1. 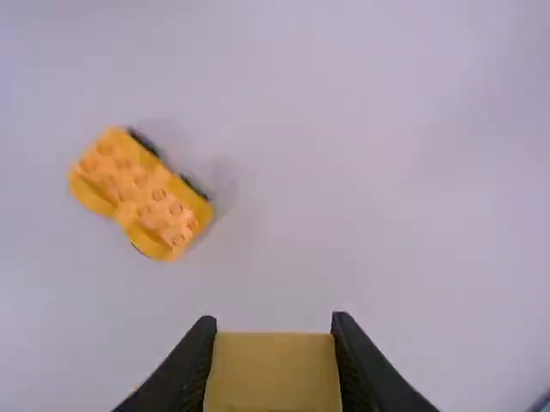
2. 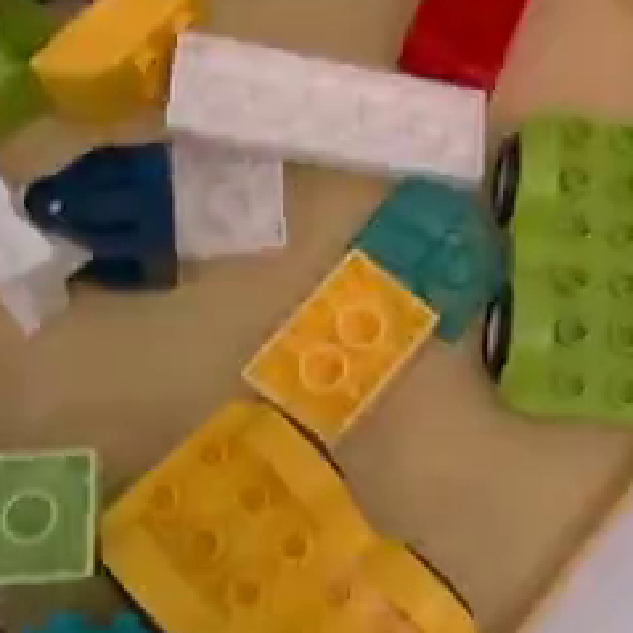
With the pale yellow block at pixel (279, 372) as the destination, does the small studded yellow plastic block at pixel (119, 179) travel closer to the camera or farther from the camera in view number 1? closer
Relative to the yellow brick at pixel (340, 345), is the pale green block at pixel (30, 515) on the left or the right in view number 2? left
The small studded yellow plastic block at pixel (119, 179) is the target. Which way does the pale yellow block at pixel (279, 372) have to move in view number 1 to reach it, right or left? left
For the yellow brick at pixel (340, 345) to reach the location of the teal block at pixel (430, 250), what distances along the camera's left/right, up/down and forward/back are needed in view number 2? right by 2.4 centimeters, up by 2.6 centimeters and forward by 2.3 centimeters
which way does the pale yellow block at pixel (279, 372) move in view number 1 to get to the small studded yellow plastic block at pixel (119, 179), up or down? up
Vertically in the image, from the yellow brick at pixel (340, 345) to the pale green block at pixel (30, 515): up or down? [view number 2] down
